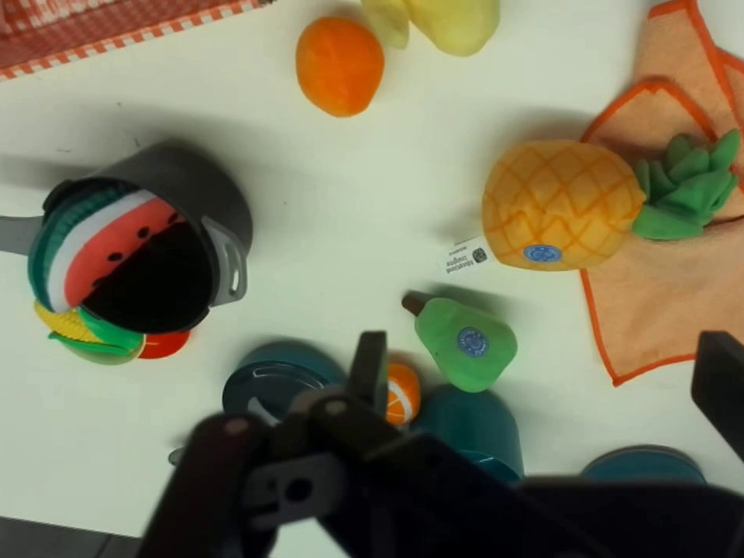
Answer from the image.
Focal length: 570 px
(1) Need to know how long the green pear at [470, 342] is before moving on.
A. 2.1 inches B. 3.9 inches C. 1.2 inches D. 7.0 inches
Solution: B.
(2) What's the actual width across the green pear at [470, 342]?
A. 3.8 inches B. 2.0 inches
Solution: B.
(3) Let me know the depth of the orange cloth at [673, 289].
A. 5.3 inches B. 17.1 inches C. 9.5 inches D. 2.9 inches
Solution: B.
